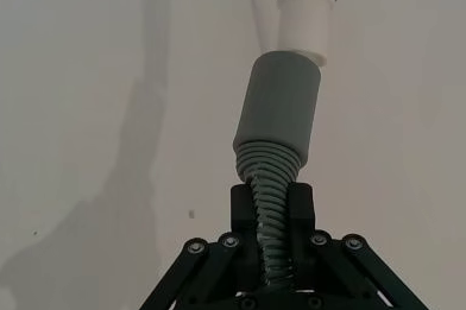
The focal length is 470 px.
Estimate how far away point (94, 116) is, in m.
0.228
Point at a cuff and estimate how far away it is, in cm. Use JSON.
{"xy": [277, 113], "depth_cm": 17.8}
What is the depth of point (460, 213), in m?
0.384
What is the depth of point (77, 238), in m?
0.203
